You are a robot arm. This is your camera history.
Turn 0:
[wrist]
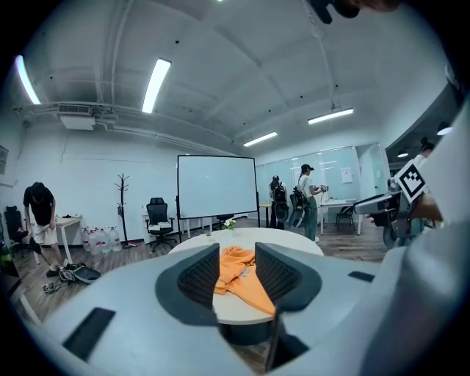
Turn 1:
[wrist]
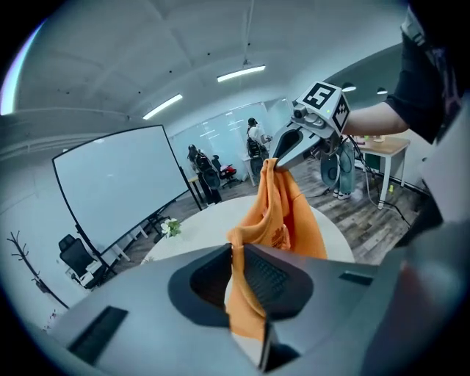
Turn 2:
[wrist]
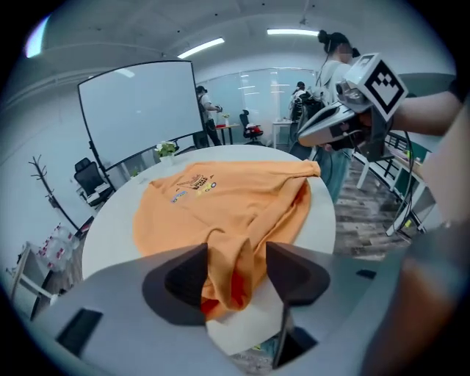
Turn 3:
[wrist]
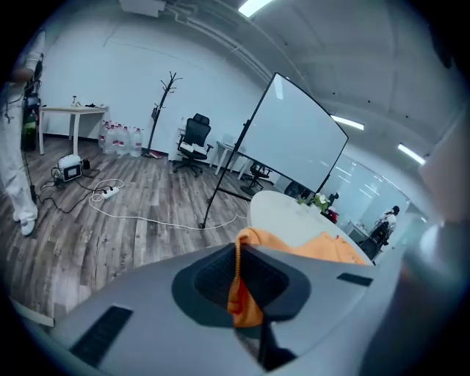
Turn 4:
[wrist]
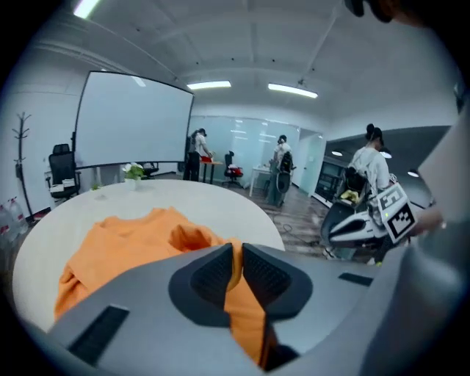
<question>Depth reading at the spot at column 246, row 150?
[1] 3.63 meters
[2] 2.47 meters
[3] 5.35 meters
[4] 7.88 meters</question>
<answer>1</answer>
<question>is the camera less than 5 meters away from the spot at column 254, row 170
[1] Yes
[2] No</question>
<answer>1</answer>
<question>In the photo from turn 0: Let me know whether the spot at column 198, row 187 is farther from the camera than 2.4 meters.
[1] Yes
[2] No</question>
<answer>2</answer>
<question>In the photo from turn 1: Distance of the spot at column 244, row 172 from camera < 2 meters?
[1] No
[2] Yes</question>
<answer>1</answer>
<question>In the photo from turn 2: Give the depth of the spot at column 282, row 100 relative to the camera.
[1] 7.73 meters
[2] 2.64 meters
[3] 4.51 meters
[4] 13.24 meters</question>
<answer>2</answer>
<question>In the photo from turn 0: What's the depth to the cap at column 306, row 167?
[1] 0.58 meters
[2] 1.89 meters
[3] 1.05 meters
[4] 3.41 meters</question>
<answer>2</answer>
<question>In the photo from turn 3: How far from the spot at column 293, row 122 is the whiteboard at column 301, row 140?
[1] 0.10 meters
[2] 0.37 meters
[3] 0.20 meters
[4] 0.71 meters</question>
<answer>3</answer>
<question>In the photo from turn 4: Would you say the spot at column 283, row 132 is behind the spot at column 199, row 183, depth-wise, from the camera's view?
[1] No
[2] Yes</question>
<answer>2</answer>
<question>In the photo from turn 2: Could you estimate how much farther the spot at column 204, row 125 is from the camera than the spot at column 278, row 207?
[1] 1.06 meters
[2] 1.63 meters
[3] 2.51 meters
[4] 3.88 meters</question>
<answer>1</answer>
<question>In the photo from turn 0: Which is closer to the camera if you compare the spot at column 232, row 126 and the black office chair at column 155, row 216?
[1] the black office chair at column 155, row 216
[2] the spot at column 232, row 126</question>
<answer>1</answer>
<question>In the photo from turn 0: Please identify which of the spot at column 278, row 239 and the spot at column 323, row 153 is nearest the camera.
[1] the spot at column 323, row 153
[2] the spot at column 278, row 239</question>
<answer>2</answer>
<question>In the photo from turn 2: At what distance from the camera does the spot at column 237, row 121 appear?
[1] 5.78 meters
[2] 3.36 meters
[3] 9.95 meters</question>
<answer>2</answer>
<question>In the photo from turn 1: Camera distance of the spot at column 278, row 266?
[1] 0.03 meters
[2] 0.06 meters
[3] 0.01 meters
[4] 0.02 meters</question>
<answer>2</answer>
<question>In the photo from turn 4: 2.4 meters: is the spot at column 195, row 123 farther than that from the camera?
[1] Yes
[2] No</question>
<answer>1</answer>
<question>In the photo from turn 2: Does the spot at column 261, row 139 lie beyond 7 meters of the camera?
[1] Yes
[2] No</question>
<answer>2</answer>
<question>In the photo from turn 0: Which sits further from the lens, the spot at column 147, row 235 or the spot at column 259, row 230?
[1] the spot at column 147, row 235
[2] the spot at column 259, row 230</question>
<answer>1</answer>
